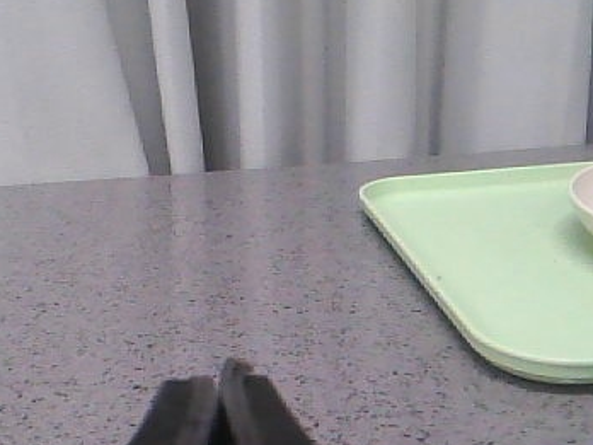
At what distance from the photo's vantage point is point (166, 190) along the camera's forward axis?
0.61 m

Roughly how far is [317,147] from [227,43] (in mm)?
113

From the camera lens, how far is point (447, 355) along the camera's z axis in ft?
1.16

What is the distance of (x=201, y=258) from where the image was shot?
1.548ft

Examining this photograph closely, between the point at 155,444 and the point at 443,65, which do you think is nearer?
the point at 155,444

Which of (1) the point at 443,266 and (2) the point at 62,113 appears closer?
(1) the point at 443,266

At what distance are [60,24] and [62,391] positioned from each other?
353 mm

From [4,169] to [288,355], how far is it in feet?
1.20

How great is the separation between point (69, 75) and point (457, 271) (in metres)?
0.34

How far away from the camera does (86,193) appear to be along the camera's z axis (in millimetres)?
609

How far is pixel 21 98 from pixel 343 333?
0.36 metres

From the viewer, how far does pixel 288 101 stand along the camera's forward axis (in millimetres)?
667

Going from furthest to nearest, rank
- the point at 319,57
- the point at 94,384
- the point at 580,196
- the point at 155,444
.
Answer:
the point at 319,57
the point at 580,196
the point at 94,384
the point at 155,444

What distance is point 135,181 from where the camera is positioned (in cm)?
63.6

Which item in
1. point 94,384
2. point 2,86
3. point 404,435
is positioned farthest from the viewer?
point 2,86

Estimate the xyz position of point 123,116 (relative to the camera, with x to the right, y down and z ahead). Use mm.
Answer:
(-132, -81, 631)

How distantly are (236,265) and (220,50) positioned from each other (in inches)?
9.43

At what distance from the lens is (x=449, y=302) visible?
37.3cm

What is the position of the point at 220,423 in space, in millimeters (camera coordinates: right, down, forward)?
(-10, 27, 109)

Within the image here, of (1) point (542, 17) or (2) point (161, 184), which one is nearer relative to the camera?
(2) point (161, 184)

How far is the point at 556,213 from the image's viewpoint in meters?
0.52

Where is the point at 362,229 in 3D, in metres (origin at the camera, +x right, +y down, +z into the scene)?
(0.039, 0.004, 0.512)

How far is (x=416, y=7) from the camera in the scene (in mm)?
659
